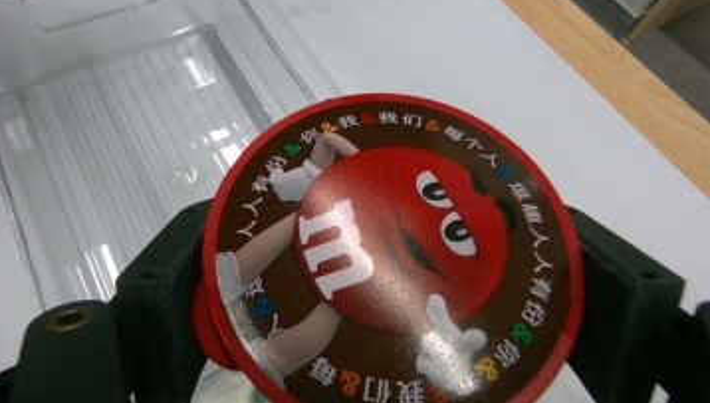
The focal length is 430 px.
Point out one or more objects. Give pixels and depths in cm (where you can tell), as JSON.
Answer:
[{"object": "round red-rimmed lid", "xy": [391, 261], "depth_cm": 6.4}, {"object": "clear tray", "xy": [118, 145]}]

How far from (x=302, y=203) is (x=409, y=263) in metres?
0.019

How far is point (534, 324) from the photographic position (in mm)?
62

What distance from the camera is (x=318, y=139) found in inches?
2.76

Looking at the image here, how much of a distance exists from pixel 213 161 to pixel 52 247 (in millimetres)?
110

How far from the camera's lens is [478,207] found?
0.068 meters

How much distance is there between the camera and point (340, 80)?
13.42 inches

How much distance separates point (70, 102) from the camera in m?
0.300

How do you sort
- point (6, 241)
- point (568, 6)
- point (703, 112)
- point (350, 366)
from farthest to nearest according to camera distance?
point (703, 112), point (568, 6), point (6, 241), point (350, 366)

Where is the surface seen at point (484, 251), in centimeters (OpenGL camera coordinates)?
(1.9, -0.7, -6.5)

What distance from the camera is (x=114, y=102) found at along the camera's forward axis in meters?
0.305

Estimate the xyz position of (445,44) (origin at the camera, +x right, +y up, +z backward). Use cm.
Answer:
(7.7, 13.5, -37.3)

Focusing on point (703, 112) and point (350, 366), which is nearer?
point (350, 366)

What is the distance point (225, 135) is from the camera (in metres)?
0.304

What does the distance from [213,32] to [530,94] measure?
266 mm

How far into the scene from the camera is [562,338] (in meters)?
0.062

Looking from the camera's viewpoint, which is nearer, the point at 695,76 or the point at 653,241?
the point at 653,241

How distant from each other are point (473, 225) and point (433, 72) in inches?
12.34
